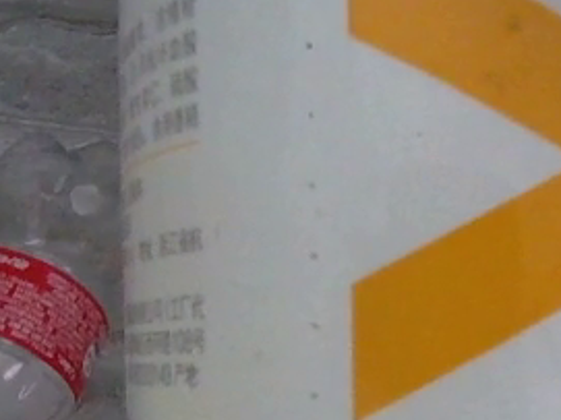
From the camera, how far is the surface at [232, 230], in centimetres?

Close to 6.2 cm.

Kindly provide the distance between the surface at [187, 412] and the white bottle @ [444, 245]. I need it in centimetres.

2.4 cm

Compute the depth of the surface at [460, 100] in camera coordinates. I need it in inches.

I'd estimate 2.3 in.

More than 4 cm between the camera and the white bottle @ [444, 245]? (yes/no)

Yes

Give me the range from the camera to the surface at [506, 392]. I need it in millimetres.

Somewhere near 55 mm.

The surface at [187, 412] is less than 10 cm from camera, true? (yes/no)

Yes

